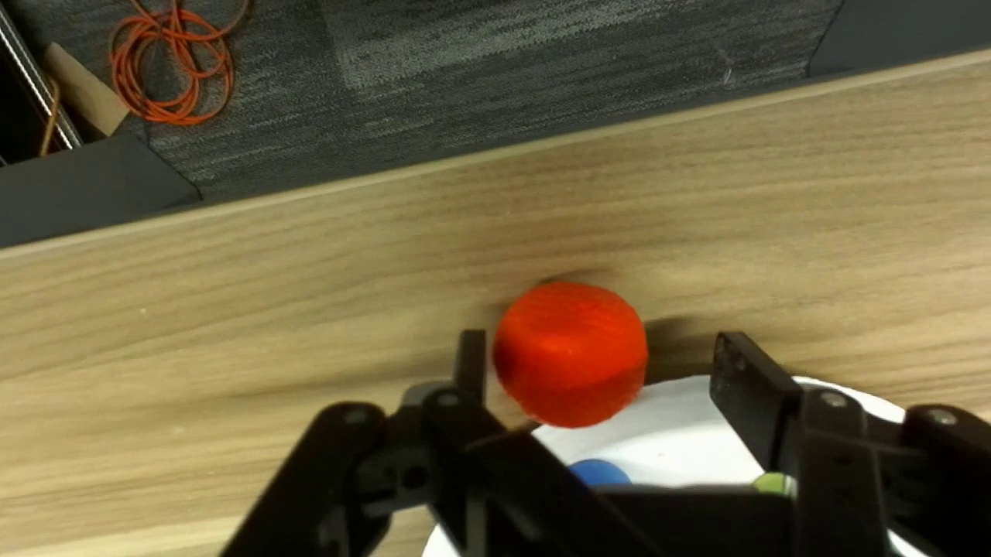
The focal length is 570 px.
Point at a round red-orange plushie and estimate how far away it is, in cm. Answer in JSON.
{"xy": [570, 354], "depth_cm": 14.7}
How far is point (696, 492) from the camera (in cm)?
9.6
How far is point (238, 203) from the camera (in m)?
0.18
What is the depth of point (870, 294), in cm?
18.7
